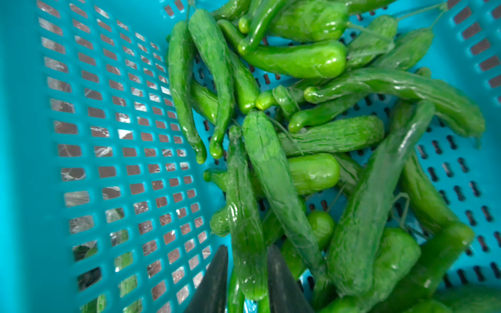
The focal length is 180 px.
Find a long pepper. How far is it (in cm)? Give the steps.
Position in the image: (244, 203)
Edges: (228, 215), (258, 212)
Size in the image = √((258 − 228)² + (215 − 212)²) = 30 px
Real size ≈ 1.9 cm
Depth = focal length × real size ÷ size in the image = 180 × 1.9 ÷ 30 = 11.4 cm
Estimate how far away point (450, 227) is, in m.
0.099
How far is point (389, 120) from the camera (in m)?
0.122
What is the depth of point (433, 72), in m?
0.125
